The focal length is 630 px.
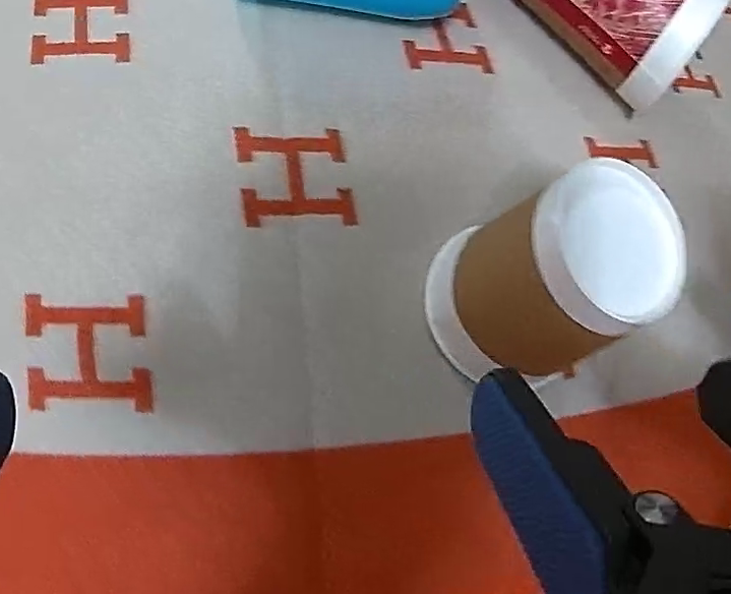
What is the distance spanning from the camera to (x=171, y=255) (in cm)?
24.3

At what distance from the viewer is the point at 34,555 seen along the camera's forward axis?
0.20m

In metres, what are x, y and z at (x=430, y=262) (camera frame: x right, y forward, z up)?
(0.029, 0.273, 0.014)

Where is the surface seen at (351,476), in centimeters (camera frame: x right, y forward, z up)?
(-0.4, 24.2, -7.1)

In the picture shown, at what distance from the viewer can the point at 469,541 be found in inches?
9.75

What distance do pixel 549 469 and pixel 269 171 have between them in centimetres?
19.8

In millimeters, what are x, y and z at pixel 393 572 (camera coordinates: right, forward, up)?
(16, 236, -111)

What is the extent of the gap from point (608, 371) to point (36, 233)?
265 mm

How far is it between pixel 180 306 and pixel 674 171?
282 millimetres

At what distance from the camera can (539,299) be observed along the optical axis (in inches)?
7.98

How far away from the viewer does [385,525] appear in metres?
0.24

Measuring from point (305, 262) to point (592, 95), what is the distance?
0.20 metres

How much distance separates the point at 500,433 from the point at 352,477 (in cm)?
13.4

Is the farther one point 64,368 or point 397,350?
point 397,350

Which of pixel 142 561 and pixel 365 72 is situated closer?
pixel 142 561

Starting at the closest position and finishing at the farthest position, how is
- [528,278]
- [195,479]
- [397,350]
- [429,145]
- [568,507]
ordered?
1. [568,507]
2. [528,278]
3. [195,479]
4. [397,350]
5. [429,145]

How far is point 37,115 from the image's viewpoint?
24.0 centimetres

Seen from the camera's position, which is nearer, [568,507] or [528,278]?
[568,507]

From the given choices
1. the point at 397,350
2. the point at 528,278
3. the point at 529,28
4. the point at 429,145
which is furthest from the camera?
the point at 529,28

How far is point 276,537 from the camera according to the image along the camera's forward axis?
228 millimetres

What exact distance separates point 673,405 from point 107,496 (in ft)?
0.87

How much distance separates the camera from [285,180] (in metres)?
0.26

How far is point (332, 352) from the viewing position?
0.25m
